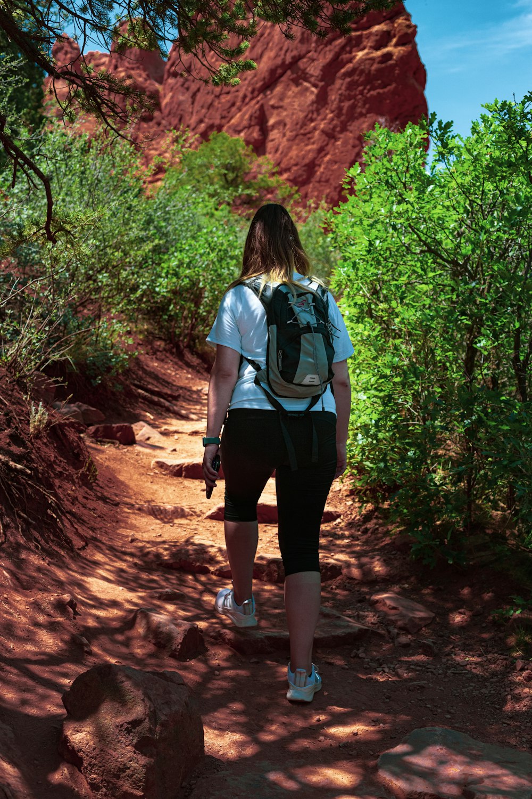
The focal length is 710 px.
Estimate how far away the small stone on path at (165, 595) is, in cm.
383.0
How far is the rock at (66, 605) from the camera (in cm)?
329.5
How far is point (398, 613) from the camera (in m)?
3.883
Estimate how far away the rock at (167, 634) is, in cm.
321.0
